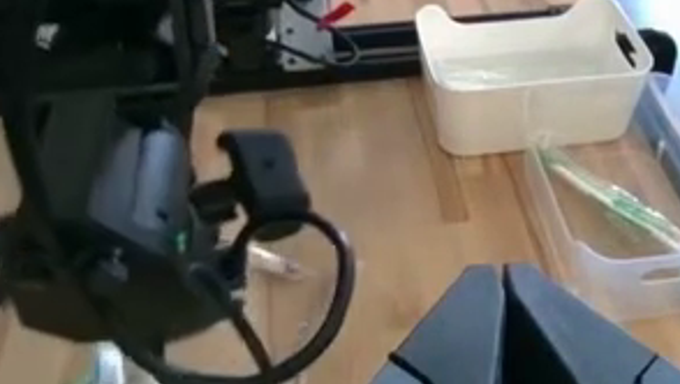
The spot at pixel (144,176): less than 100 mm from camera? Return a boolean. False
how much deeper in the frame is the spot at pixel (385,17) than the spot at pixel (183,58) 551 mm
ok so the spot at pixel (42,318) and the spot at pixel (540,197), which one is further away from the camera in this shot The spot at pixel (540,197)
